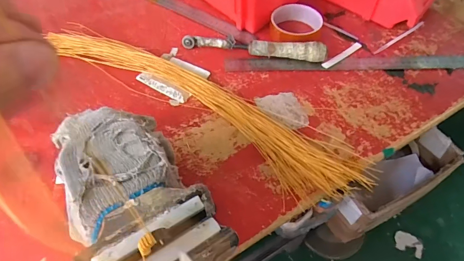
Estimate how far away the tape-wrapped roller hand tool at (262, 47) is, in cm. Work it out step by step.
Opposite edges: (182, 45), (327, 52)
Actual size parallel to the image plane ≈ 22.8 cm
Size in pixels = √((327 - 182)² + (52 - 45)²) = 145 px
Focal length ≈ 330 px
Depth = focal length × actual size / size in pixels = 330 × 22.8 / 145 = 51.9 cm
